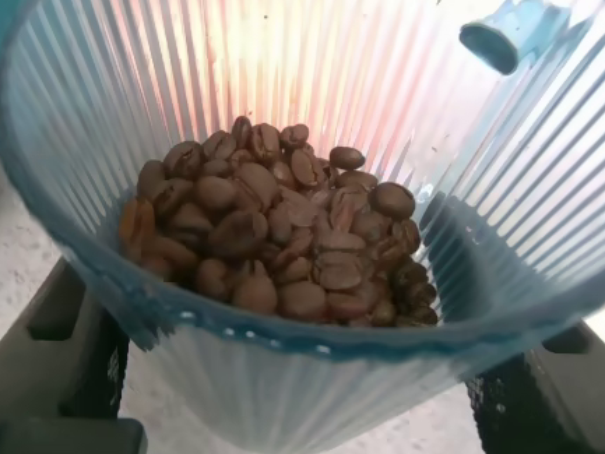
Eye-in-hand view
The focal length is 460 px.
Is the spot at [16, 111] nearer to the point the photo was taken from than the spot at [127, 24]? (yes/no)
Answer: yes
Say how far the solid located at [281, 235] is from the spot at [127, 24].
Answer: around 6.0 centimeters
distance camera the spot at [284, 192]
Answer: around 11.4 centimeters
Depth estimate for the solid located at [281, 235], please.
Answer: around 10.6 centimeters
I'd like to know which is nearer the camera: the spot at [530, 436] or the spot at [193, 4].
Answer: the spot at [530, 436]
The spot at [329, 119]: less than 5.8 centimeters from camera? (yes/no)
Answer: no
